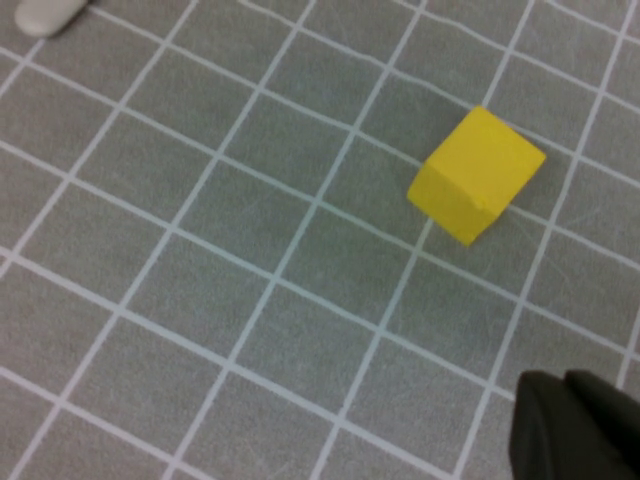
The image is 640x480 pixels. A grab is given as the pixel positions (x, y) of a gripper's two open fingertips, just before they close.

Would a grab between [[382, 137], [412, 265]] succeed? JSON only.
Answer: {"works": false, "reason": "slips"}

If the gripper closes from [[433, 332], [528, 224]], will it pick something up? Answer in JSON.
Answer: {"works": false, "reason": "slips"}

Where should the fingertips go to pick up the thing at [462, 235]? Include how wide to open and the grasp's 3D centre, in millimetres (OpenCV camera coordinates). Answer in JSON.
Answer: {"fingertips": [[412, 148], [517, 231]], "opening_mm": 58, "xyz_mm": [65, -29, 261]}

